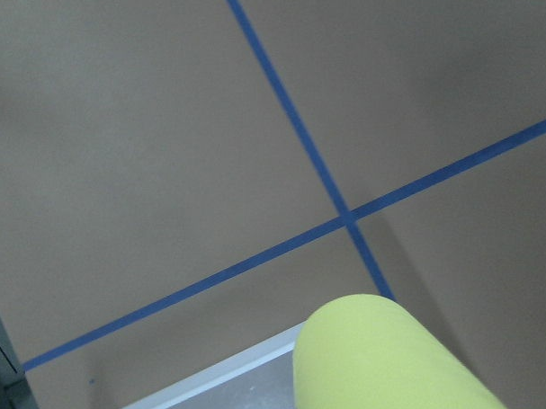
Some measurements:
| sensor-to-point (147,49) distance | 15 inches |
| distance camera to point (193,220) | 15 inches |
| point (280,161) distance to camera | 14 inches |
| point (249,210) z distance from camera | 15 inches |
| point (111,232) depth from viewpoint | 16 inches |
